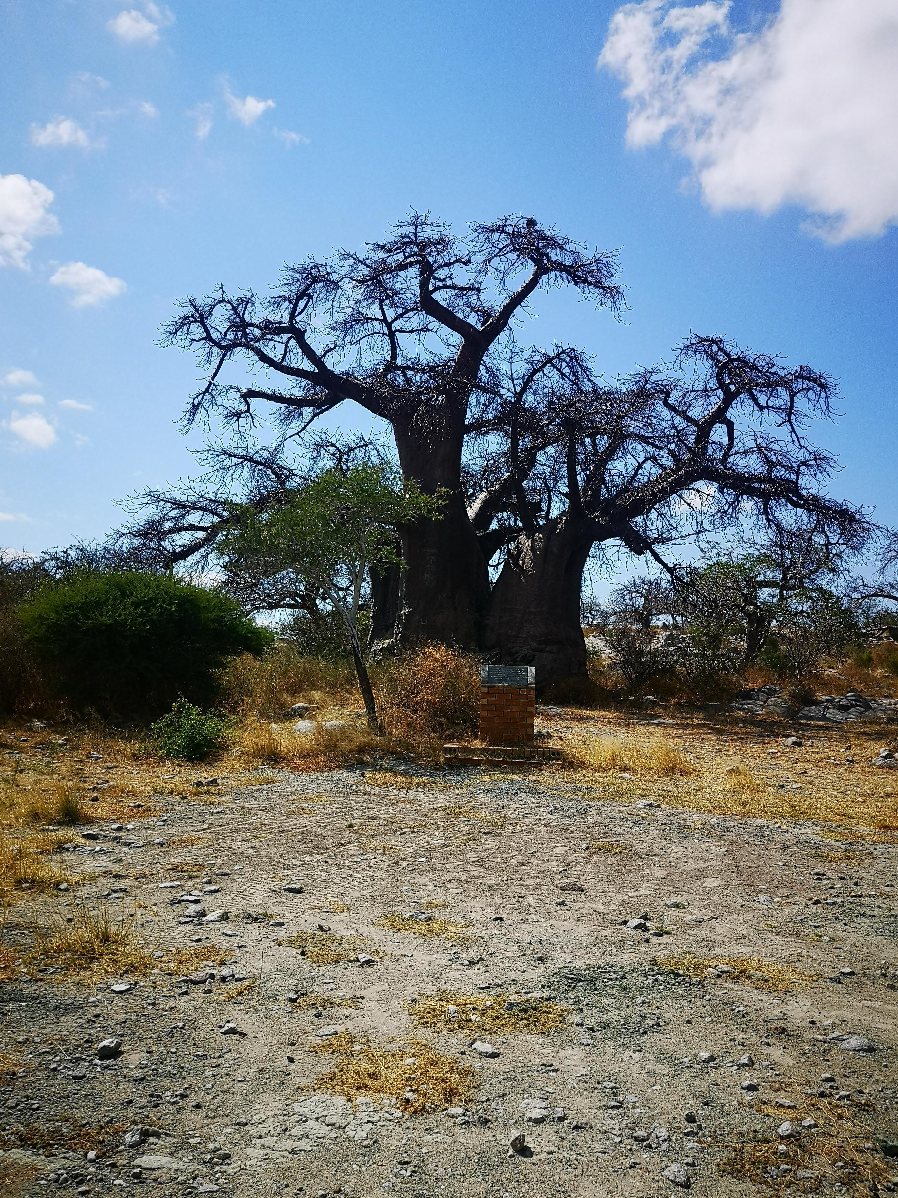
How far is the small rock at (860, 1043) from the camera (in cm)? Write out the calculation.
Edges: (840, 1042), (876, 1046)
Actual size ≈ 12.8 cm
Size in the image = √((876 - 840)² + (1046 - 1042)²) = 36 px
Focal length ≈ 830 px
Depth = focal length · actual size / size in the image = 830 · 12.8 / 36 = 295.1 cm
